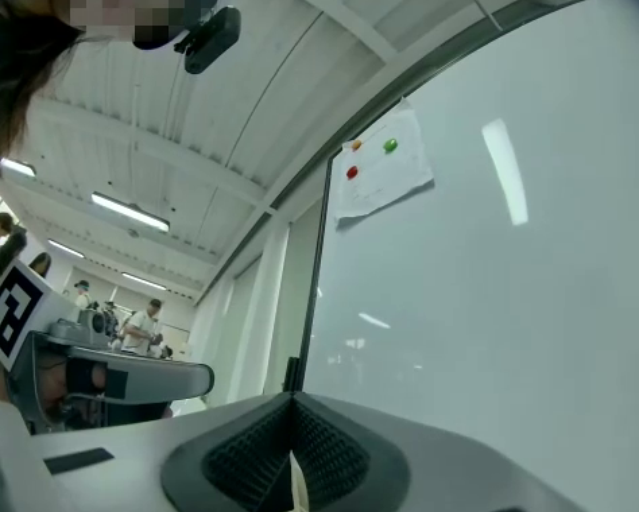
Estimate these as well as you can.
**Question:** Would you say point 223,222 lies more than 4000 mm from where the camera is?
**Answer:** No.

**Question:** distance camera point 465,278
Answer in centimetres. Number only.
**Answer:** 18.6

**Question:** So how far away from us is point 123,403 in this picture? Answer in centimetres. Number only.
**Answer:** 7.2

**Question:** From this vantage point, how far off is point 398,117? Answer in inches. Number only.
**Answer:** 16.4

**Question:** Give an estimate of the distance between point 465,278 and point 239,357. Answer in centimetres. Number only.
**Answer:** 180.5

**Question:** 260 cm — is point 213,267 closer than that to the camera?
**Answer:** No.

